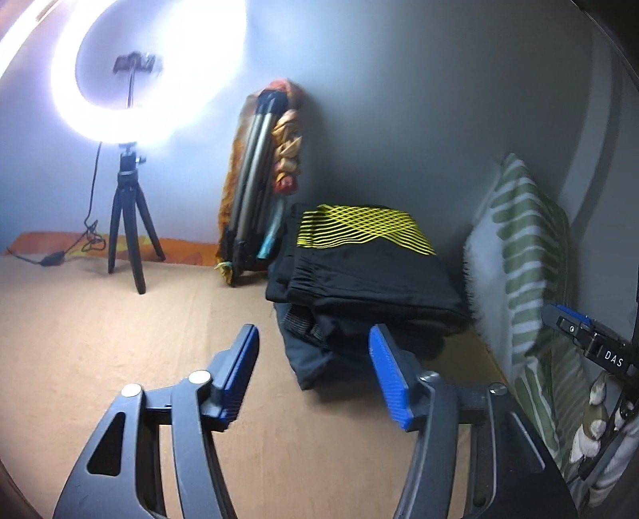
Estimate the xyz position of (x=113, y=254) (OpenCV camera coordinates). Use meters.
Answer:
(-0.330, -0.022, 0.298)

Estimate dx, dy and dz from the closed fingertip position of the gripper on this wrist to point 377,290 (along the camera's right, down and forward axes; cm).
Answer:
(7.3, -0.8, 14.9)

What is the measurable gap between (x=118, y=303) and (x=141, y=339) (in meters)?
0.082

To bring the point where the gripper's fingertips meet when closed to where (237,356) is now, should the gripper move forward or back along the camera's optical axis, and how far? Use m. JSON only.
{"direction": "back", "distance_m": 0.045}

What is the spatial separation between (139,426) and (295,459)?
23.7 cm

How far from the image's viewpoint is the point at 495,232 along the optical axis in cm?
48.2

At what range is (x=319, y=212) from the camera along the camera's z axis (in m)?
0.371

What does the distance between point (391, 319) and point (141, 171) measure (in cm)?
44.5

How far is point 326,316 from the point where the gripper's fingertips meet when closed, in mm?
123

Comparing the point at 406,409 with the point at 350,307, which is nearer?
the point at 406,409

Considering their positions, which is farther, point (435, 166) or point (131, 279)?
point (435, 166)

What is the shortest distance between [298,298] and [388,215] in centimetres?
23.1

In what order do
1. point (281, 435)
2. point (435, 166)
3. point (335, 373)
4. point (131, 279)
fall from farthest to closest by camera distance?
point (435, 166), point (131, 279), point (335, 373), point (281, 435)

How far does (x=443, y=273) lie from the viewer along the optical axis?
0.330 meters

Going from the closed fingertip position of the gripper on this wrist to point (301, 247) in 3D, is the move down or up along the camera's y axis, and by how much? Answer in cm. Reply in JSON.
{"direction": "up", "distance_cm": 6.2}

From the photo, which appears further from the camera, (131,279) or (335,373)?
(131,279)

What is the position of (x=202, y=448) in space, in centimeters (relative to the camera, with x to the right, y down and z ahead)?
(-2.8, 4.5, 4.4)

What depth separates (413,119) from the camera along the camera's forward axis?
1.246 ft

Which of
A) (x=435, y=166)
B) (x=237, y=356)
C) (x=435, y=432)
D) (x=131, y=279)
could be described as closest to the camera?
(x=435, y=432)

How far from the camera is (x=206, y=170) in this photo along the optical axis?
1.174 feet

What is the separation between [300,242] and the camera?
335 millimetres

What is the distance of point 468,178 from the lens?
488 mm

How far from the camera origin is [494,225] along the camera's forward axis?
0.484 m

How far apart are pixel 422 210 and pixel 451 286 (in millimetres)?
277

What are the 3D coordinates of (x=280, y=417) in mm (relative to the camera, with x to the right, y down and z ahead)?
(-41, 177, 248)

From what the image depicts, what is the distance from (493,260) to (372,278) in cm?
41.3

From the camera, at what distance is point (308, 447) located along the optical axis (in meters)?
0.228
